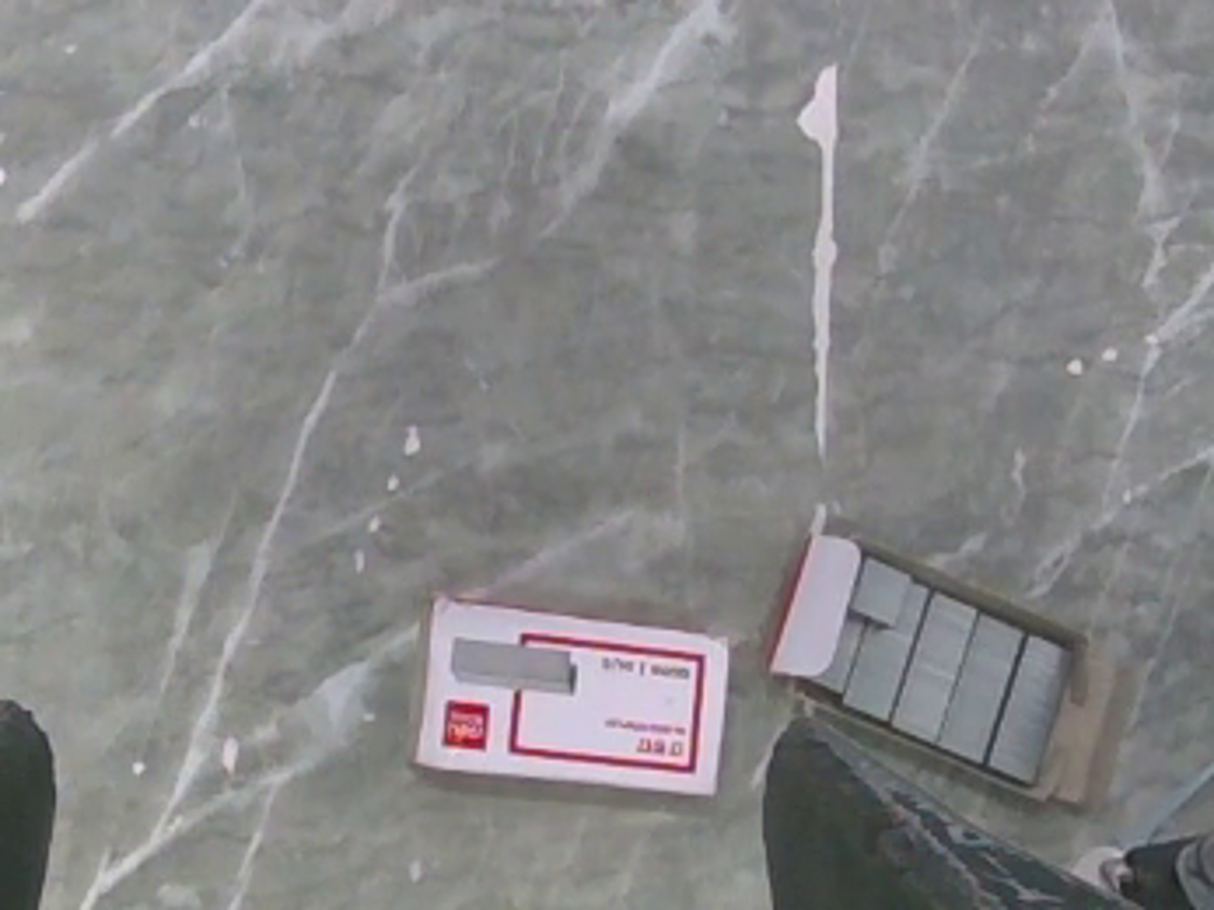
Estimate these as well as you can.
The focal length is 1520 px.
Does a 1.8 cm opening suffice to grasp the red-and-white box at (x=575, y=701) across its width? Reply YES or NO.
=> NO.
How far off is the red-and-white box at (x=575, y=701) from whoever took this picture? Tell me briefly.
=> 34 cm.
Can you estimate how long the red-and-white box at (x=575, y=701) is? Answer in a sentence.
=> I make the red-and-white box at (x=575, y=701) about 7 cm.
